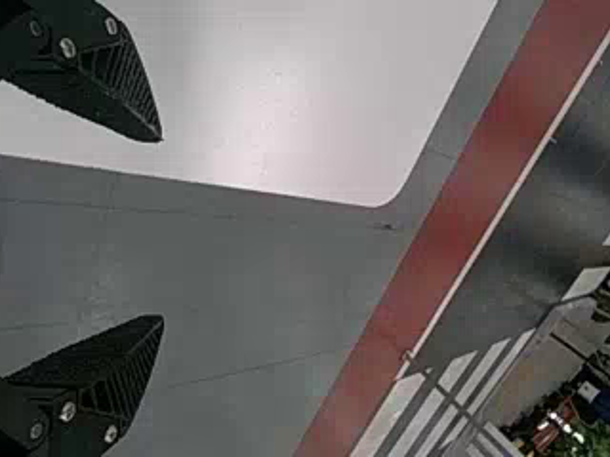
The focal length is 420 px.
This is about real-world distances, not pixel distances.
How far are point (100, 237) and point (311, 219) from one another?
767mm

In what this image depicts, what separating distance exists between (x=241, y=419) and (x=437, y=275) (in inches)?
57.60

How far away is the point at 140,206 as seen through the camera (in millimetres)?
1172

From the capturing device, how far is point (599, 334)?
26.417 feet

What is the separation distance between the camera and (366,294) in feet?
7.30

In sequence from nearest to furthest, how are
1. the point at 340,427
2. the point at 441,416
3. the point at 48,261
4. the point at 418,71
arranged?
the point at 418,71
the point at 48,261
the point at 340,427
the point at 441,416

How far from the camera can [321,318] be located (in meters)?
2.08

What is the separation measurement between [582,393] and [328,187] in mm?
12927

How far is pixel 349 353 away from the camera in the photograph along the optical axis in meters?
2.50

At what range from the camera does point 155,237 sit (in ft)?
4.11

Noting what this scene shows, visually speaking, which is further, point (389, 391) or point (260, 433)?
point (389, 391)

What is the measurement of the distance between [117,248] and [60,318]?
0.27 metres

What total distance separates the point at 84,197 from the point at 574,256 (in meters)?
5.27

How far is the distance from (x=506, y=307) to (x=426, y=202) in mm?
2626

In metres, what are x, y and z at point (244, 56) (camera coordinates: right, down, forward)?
(-0.041, -0.119, 0.287)

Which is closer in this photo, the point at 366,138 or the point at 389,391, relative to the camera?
the point at 366,138

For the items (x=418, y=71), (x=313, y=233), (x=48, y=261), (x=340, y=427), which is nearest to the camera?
(x=418, y=71)

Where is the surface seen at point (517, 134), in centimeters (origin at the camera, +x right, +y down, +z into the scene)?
(120.5, -53.5, 229.2)

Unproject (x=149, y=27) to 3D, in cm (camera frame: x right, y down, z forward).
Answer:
(-9.1, -11.8, 24.4)

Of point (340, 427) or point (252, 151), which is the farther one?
point (340, 427)

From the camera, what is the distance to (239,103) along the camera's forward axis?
0.995 ft

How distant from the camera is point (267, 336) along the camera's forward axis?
6.178 ft

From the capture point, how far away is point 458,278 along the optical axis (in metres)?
2.92
